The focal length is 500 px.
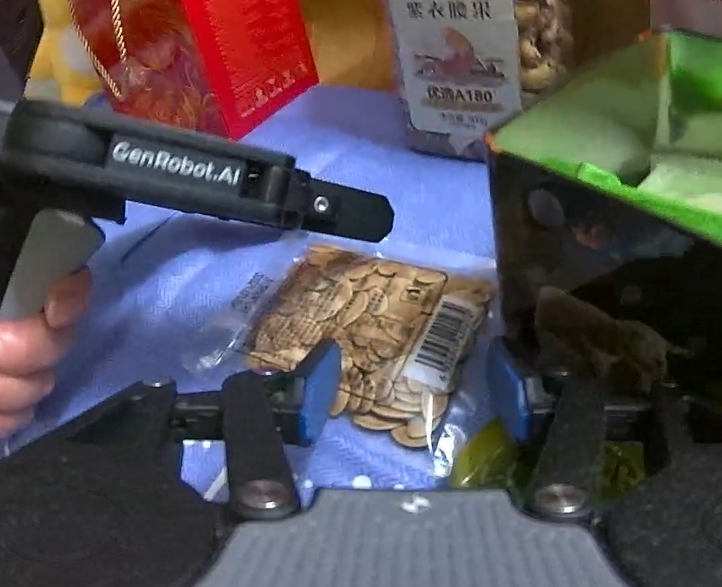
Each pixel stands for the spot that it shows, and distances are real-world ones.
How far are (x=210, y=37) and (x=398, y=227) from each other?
0.606ft

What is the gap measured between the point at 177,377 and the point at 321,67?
28.8 cm

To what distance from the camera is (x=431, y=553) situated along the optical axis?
0.050m

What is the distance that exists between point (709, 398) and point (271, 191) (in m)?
0.128

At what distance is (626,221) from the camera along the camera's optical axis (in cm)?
9.2

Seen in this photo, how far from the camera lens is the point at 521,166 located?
0.110 meters

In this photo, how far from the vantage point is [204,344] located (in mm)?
202

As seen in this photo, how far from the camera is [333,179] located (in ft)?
0.871

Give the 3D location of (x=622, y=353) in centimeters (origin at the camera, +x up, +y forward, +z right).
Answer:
(-1.7, 11.6, 6.6)

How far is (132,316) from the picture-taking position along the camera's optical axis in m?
0.222

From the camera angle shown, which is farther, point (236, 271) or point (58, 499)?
point (236, 271)

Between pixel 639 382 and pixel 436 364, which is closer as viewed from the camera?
pixel 639 382

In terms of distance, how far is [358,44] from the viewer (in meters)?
0.357

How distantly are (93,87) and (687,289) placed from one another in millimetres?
532

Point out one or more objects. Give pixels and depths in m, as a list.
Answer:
- dark metal tin (660, 309): 0.097 m
- small green sachet (485, 456): 0.131 m

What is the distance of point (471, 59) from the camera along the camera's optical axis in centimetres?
21.4

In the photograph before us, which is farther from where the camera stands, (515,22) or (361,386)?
(515,22)

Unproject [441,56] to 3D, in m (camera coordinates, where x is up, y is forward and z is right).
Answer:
(0.114, 0.221, 0.038)
